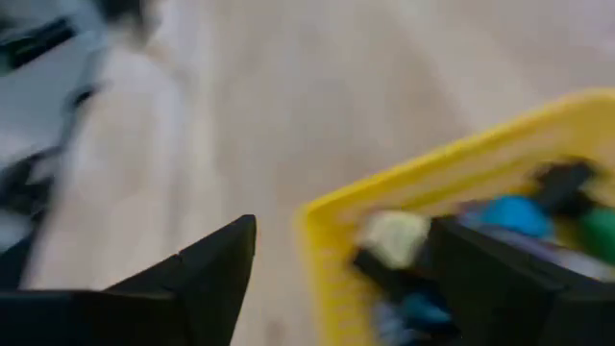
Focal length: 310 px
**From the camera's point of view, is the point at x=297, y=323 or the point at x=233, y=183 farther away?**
The point at x=233, y=183.

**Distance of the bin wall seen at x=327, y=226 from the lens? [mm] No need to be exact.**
165 mm.

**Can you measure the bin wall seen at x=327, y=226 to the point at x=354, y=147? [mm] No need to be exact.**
89 mm.

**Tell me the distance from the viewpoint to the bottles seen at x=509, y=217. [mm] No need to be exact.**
142 mm.

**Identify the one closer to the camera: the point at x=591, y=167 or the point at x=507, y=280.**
The point at x=507, y=280.

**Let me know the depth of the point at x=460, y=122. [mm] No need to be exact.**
213 mm.

